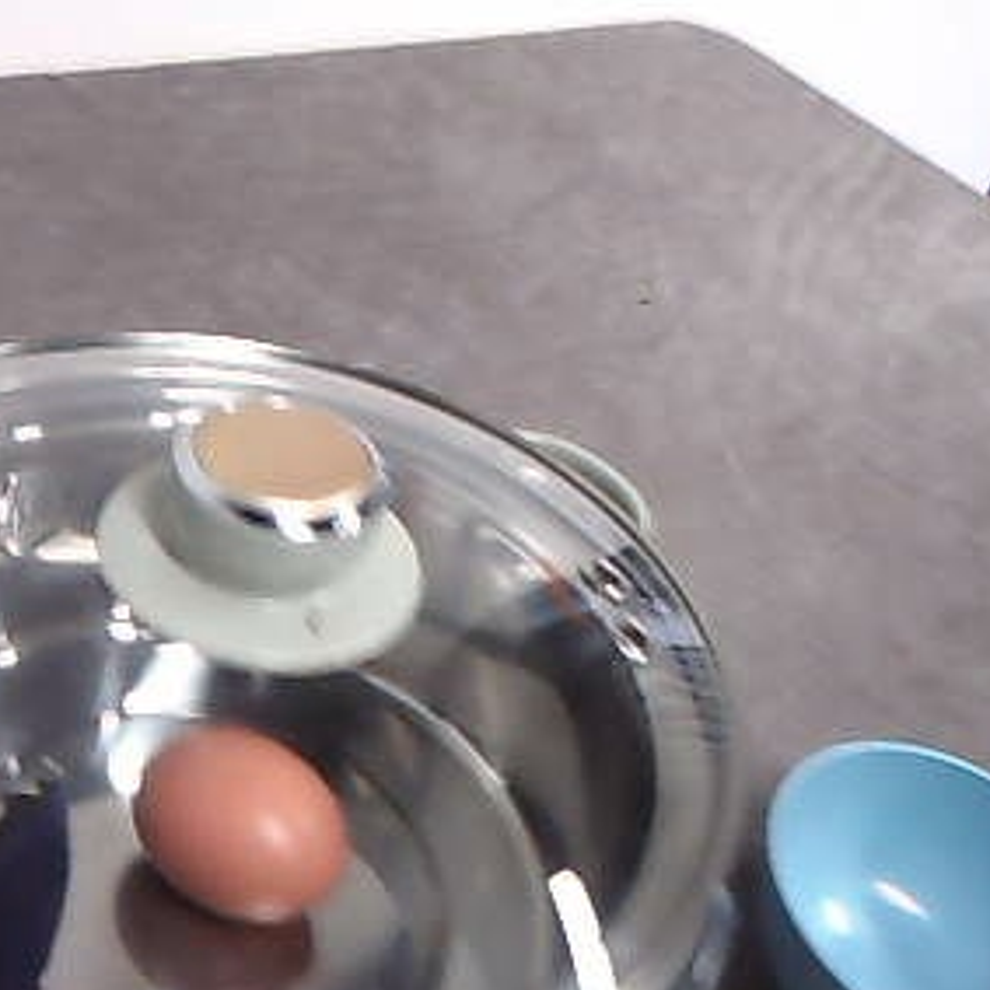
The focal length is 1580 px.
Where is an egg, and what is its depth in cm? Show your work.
Pixel: (239, 820)
Endpoints: (161, 747), (320, 906)
Size in pixels = sqrt((320 - 161)^2 + (906 - 747)^2) = 225 px
Real size: about 5.8 cm
Distance from the camera = focal length * real size / size in pixels = 1580 * 5.8 / 225 = 40.7 cm
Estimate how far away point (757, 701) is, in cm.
62.2
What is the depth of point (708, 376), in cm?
80.7
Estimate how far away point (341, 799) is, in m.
0.459
